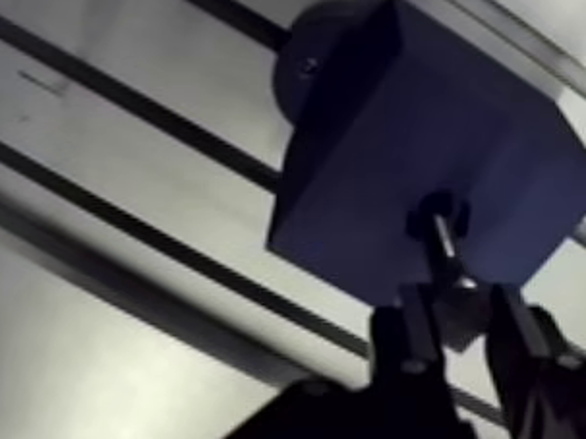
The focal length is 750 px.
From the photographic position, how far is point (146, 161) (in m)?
0.29

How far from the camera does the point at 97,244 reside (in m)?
0.31

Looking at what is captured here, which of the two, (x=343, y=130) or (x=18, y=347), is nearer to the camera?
(x=343, y=130)

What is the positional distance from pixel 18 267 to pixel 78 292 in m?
0.03

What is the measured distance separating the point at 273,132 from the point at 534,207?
0.359ft

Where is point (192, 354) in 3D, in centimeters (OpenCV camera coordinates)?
(-4.4, 5.9, 32.1)

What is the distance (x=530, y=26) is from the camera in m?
0.25

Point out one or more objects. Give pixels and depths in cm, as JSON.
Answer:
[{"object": "blue block", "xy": [381, 122], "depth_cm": 20.0}]

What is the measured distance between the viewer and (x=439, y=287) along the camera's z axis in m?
0.18

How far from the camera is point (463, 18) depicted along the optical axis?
253 millimetres

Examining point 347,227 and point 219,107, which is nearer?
point 347,227

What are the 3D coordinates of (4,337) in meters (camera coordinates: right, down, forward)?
(-0.135, 0.054, 0.326)

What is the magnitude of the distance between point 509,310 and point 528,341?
1.4cm

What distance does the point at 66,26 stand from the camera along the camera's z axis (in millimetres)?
265

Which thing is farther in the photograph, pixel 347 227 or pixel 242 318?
pixel 242 318

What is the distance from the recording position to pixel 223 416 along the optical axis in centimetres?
33.9

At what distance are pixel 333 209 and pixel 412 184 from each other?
24 millimetres

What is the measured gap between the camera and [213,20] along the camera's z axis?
26.1 centimetres
